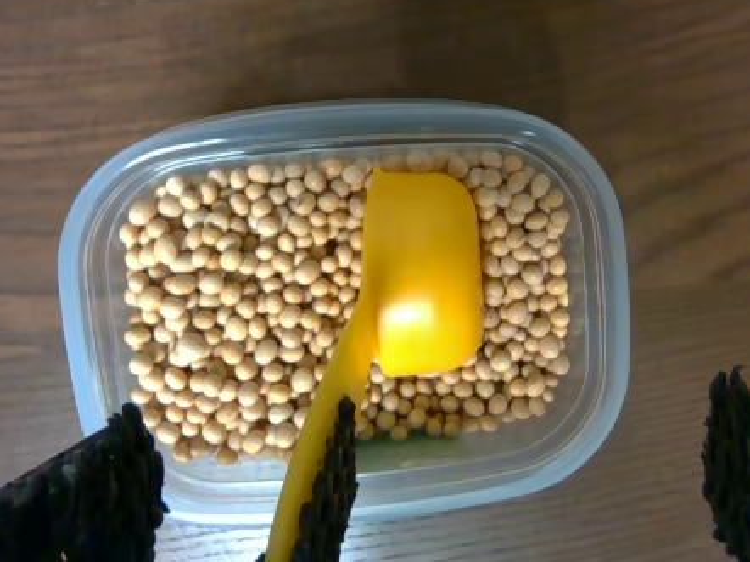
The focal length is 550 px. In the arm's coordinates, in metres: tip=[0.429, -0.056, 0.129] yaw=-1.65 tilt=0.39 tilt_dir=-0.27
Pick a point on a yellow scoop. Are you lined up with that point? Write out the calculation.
Yellow scoop: pixel (414, 323)
Going straight down, the gripper lands at: (400, 366)
Offset right in the image ≈ 0.004 m
Offset up in the image ≈ 0.013 m
Image right, in the arm's axes = (cos(yaw), sin(yaw)) = (cos(-1.65), sin(-1.65)) = (-0.079, -0.997)
Image up, in the arm's axes = (-sin(yaw), cos(yaw)) = (0.997, -0.079)
Move = offset right * image right + offset up * image up = 0.004 * (-0.079, -0.997) + 0.013 * (0.997, -0.079) = (0.013, -0.005) m
Target = tip + move = (0.429, -0.056) + (0.013, -0.005) = (0.442, -0.061) m
Distance to move = sqrt(0.013^2 + (-0.005)^2) = 0.014 m
Lined up (within 0.02 m)? 0.014 < 0.02, so yes
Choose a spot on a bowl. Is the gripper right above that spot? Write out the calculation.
Bowl: pixel (426, 476)
Going straight down, the gripper lands at: (400, 366)
Offset right in the image ≈ 0.009 m
Offset up in the image ≈ -0.036 m
Image right, in the arm's axes = (cos(yaw), sin(yaw)) = (cos(-1.65), sin(-1.65)) = (-0.079, -0.997)
Image up, in the arm's axes = (-sin(yaw), cos(yaw)) = (0.997, -0.079)
Move = offset right * image right + offset up * image up = 0.009 * (-0.079, -0.997) + (-0.036) * (0.997, -0.079) = (-0.037, -0.006) m
Target = tip + move = (0.429, -0.056) + (-0.037, -0.006) = (0.392, -0.062) m
Distance to move = sqrt((-0.037)^2 + (-0.006)^2) = 0.037 m
Lined up (within 0.02 m)? 0.037 >= 0.02, so no
